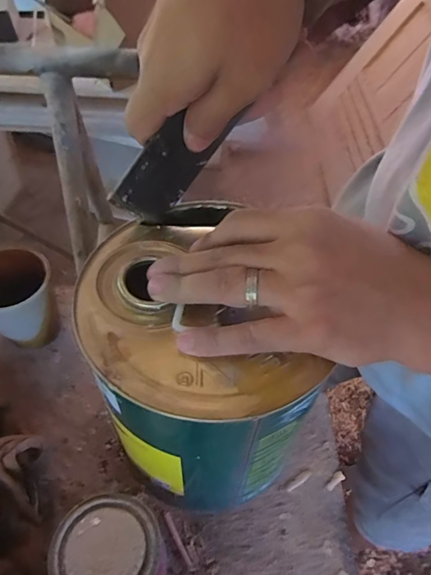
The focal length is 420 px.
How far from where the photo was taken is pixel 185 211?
311 mm

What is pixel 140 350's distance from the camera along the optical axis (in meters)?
0.23

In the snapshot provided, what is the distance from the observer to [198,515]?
351 mm

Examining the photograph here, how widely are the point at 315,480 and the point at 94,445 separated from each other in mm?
208

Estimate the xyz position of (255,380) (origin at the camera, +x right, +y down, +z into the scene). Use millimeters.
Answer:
(21, 50, 224)

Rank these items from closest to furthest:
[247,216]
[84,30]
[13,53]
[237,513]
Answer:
1. [247,216]
2. [237,513]
3. [13,53]
4. [84,30]

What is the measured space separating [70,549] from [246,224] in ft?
0.78

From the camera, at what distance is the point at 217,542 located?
0.34 metres

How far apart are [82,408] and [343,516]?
267mm

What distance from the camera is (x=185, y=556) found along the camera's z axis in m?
0.33

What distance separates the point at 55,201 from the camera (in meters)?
1.81

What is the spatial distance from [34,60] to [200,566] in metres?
0.79

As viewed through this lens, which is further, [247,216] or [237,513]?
[237,513]

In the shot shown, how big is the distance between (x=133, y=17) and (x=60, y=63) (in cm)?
45.5

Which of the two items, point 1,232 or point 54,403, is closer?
point 54,403

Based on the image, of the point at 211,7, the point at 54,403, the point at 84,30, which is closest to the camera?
the point at 211,7

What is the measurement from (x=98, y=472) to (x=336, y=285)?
0.29m

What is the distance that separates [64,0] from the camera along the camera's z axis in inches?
49.04

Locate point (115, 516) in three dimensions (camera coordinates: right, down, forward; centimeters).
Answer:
(-7.0, 16.0, 28.4)

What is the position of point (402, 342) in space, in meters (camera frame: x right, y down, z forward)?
(0.100, 0.030, 0.222)

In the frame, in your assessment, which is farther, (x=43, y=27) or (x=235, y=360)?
(x=43, y=27)

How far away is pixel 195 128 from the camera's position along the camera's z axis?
25.1cm

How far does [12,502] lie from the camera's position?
1.039 feet
